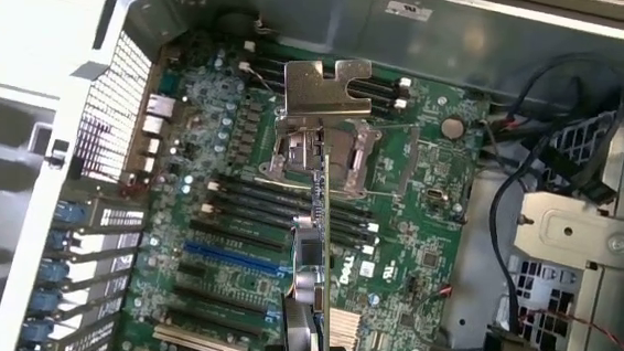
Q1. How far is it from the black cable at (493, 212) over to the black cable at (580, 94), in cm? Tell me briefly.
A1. Around 11.6 cm, point to point.

